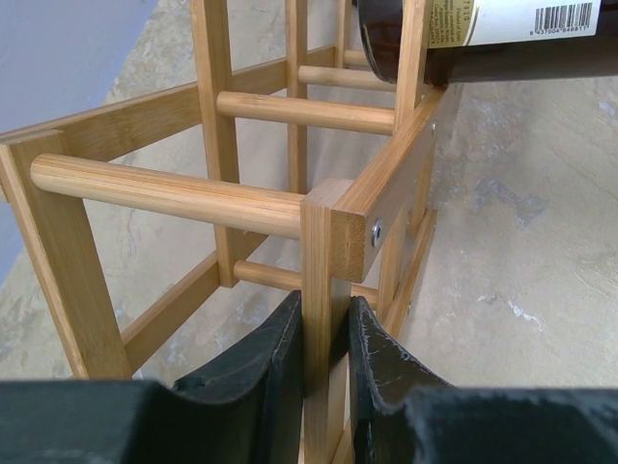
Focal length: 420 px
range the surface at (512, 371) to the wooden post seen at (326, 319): 234 millimetres
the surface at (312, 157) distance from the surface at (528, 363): 248 millimetres
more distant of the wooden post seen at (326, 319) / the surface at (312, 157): the surface at (312, 157)
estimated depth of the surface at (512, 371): 287 millimetres
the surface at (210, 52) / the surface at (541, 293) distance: 274 millimetres
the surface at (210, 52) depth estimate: 211 millimetres
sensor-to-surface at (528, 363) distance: 285 millimetres
